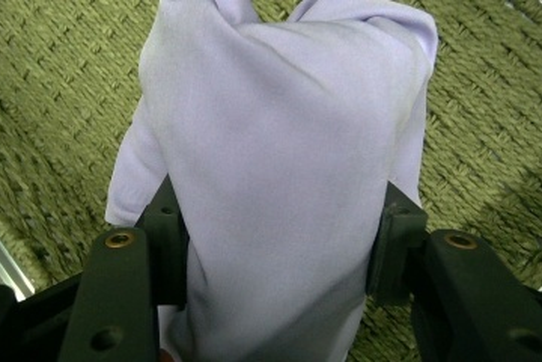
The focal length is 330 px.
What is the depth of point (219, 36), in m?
0.068
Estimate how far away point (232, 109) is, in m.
0.070
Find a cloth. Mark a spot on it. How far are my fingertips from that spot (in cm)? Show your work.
Where the fingertips would meet: at (274, 202), depth ~ 11.4 cm
Cloth: at (279, 122), depth ~ 6.9 cm
Forward = object depth - fingertip depth = 6.9 - 11.4 = -4.5 cm
Right of the fingertips ~ -0.3 cm
Down from the fingertips ~ -2.0 cm
Total distance = sqrt(forward**2 + right**2 + down**2) = sqrt((-4.5)**2 + (-0.3)**2 + (-2.0)**2) = 4.9 cm
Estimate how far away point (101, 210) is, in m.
0.201
